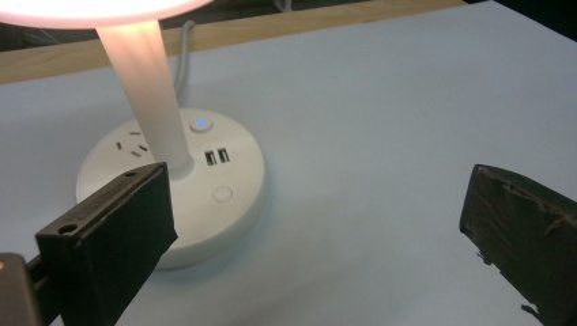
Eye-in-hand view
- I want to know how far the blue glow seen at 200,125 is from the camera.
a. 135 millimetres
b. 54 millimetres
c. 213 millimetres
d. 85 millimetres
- c. 213 millimetres
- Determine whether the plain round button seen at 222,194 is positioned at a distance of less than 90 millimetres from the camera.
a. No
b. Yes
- a. No
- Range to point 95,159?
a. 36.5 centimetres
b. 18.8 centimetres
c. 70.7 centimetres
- b. 18.8 centimetres
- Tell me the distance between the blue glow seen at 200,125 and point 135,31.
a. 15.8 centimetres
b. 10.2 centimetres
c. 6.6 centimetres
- b. 10.2 centimetres
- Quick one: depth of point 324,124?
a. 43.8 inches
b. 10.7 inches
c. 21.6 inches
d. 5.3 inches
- b. 10.7 inches
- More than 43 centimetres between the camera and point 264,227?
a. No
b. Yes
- a. No
